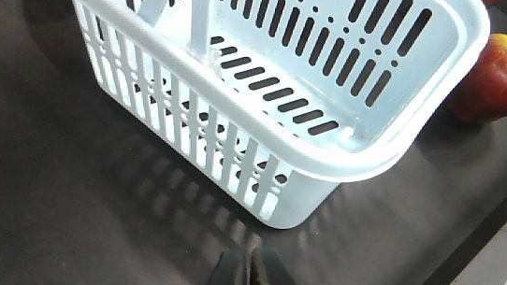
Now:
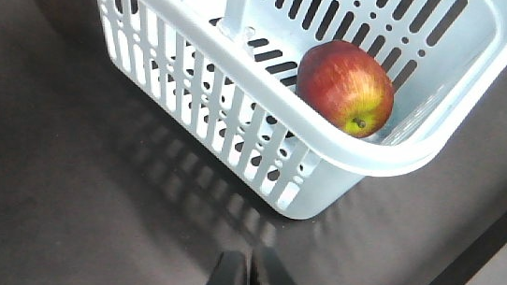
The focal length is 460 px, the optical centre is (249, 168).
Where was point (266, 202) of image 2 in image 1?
[250, 213]
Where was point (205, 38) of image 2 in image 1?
[175, 61]
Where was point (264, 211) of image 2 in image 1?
[249, 222]
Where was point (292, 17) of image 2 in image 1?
[272, 35]
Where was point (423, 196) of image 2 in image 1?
[406, 201]
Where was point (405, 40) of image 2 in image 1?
[378, 52]
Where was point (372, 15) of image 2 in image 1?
[346, 30]
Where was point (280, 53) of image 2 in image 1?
[262, 70]
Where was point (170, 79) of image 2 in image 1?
[153, 101]
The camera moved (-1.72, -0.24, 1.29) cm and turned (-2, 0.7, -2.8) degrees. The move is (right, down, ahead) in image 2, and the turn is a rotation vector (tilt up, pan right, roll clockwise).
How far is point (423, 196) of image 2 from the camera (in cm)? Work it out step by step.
In image 1: (406, 201)
Lens distortion: small
Without the rotation = (406, 201) rotated by (2, -0.7, 2.8) degrees = (398, 192)
Shift in x = 398 - 423 = -25 px
Pixels from centre = 398 - 249 = 149 px
Depth = (focal length · move right - pixels from centre · move ahead) / shift = (460 · (-1.72) - 149 · 1.29) / (-25) = (-791.2 - 192.21) / (-25) = -983.41 / (-25) = 39.3 cm
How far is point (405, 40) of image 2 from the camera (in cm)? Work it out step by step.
In image 1: (378, 52)
Lens distortion: small
Without the rotation = (378, 52) rotated by (2, -0.7, 2.8) degrees = (379, 42)
Shift in x = 379 - 405 = -26 px
Pixels from centre = 379 - 249 = 130 px
Depth = (focal length · move right - pixels from centre · move ahead) / shift = (460 · (-1.72) - 130 · 1.29) / (-26) = (-791.2 - 167.7) / (-26) = -958.9 / (-26) = 36.9 cm
